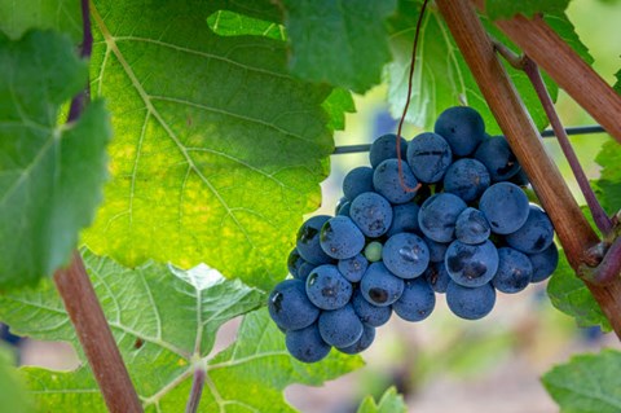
Q1. How far does the grape cluster at (x=415, y=240) lie from the point of view of this shot?
Options: 14.6 in | 9.0 in | 38.9 in | 23.9 in
A1. 14.6 in

Q2. is the camera less than 7.3 in away from the grape stem at (x=560, y=133)
Options: No | Yes
A2. No

Q3. Give the depth of the dark blue grape at (x=471, y=263) relative to the camera.
Options: 7.5 in | 3.9 in | 2.0 in | 14.3 in
A3. 14.3 in

Q4. Work out how far the dark blue grape at (x=471, y=263) is from the grape cluster at (x=415, y=240).
Options: 2.1 in | 3.6 in | 0.7 in | 1.2 in
A4. 0.7 in

Q5. What's the z-distance of the spot at pixel (x=503, y=196) from the camera?
Options: 50.9 in | 7.6 in | 14.3 in | 27.0 in
A5. 14.3 in

Q6. How far is the spot at pixel (x=149, y=40) from me, looking through this camera?
Options: 31.5 in | 15.8 in | 22.3 in | 11.2 in
A6. 15.8 in

